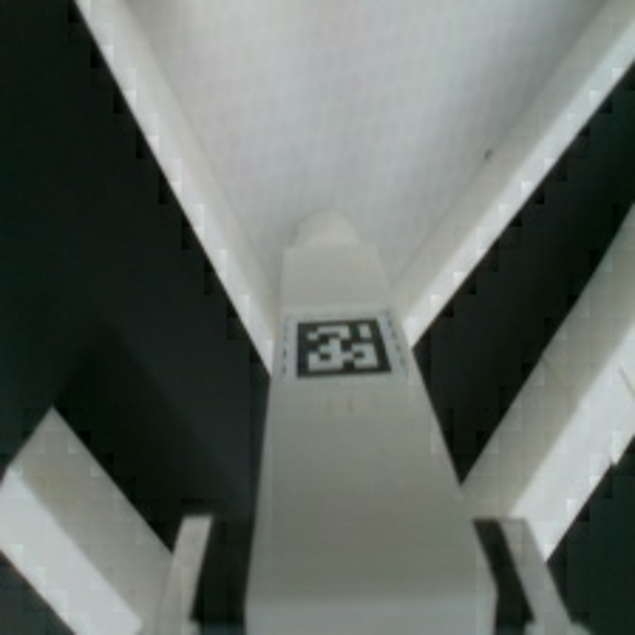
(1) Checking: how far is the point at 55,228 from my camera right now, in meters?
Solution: 0.182
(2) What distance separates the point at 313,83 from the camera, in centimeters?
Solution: 17.3
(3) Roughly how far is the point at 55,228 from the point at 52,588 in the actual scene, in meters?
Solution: 0.080
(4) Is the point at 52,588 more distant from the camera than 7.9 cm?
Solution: yes
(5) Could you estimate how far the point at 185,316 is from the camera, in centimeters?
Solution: 18.9
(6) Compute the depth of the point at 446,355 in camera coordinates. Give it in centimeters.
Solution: 19.5
